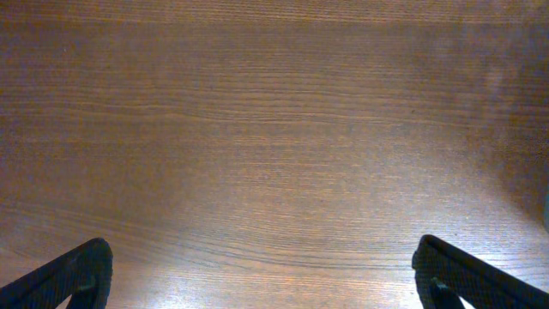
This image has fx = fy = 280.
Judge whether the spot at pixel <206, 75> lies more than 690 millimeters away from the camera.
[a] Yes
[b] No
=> [b]
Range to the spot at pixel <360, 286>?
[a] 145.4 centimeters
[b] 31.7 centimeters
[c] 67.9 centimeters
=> [b]
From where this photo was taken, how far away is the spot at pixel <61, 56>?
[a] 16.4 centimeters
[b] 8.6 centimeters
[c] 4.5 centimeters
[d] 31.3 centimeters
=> [d]
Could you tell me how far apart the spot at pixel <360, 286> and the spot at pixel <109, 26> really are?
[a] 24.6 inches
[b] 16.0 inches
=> [b]
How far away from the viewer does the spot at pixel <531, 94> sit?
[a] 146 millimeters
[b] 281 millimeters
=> [b]
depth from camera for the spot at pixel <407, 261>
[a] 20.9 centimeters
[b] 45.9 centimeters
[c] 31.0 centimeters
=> [c]
